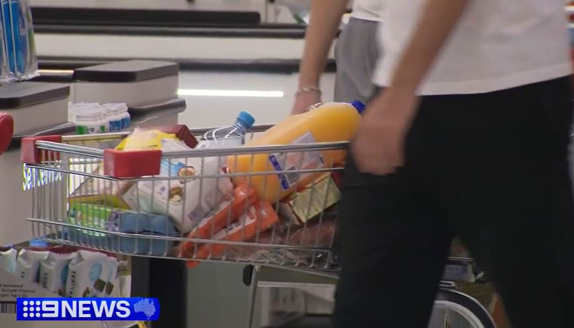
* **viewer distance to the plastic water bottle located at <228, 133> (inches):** 104
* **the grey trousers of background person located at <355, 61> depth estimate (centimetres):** 305
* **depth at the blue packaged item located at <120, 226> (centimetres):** 236
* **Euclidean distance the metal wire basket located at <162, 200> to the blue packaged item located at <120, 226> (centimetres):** 10
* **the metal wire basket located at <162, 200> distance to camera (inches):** 92
